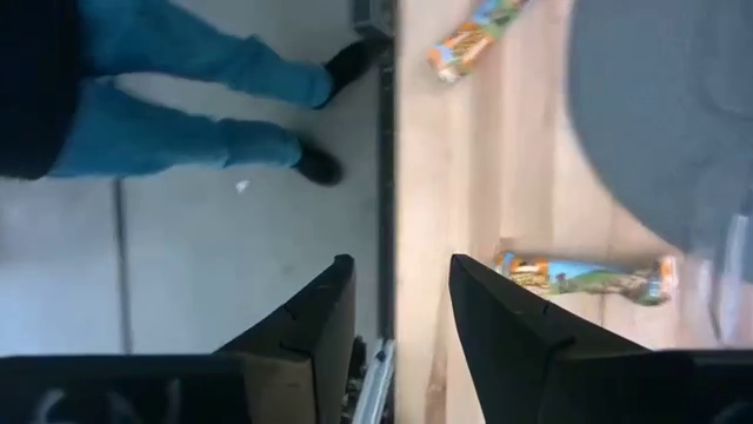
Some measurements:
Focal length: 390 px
Query: the move, not forward, that aims the claw at the multicoloured granola bar at (585, 279)? [centimeters] Answer in JSON. Positive means right and up.
Result: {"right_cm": 15.4, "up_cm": -10.2}
Query: Would a 30 cm advance of the TCP along its approach vector fall short of the multicoloured granola bar at (585, 279)? Answer in JSON.
Result: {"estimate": false}
